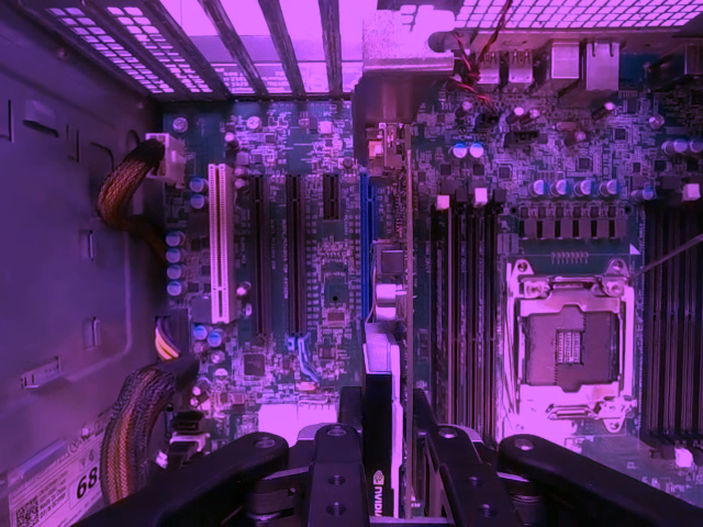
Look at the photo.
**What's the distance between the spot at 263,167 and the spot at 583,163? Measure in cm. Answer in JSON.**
{"value_cm": 18.0}

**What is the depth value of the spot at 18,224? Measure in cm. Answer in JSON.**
{"value_cm": 14.7}

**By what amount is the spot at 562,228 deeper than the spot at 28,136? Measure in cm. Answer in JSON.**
{"value_cm": 8.8}

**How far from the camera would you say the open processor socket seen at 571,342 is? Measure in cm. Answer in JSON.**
{"value_cm": 24.9}

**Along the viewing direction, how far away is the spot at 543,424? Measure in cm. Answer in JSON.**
{"value_cm": 25.1}

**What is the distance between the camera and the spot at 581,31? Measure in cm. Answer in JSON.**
{"value_cm": 20.6}

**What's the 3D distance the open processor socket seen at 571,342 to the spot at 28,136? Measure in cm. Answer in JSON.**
{"value_cm": 27.5}

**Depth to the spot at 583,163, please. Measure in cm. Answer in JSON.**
{"value_cm": 24.3}

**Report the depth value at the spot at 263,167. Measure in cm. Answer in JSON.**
{"value_cm": 24.3}

